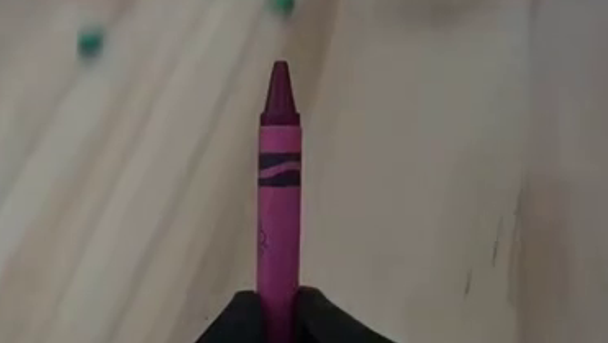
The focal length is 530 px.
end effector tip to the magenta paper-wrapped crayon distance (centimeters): 4
